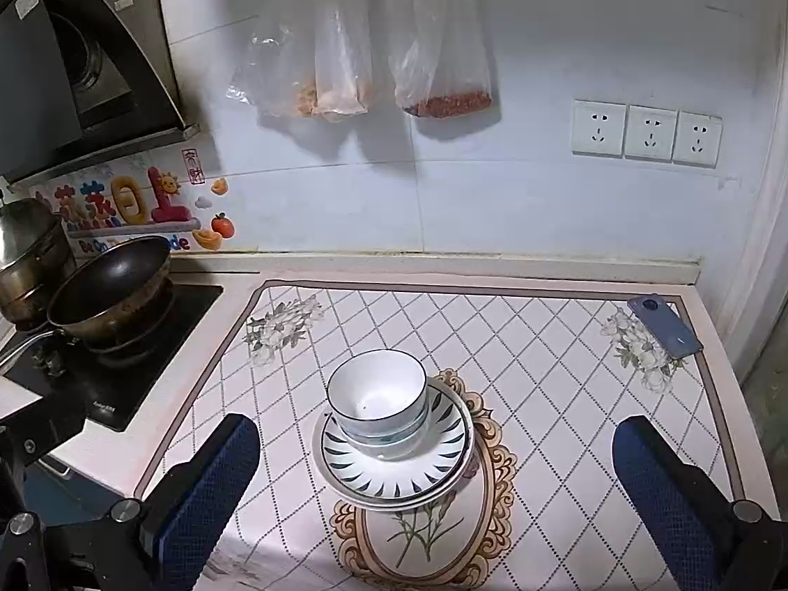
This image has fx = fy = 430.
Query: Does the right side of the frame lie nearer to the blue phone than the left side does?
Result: yes
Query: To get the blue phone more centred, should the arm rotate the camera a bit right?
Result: yes
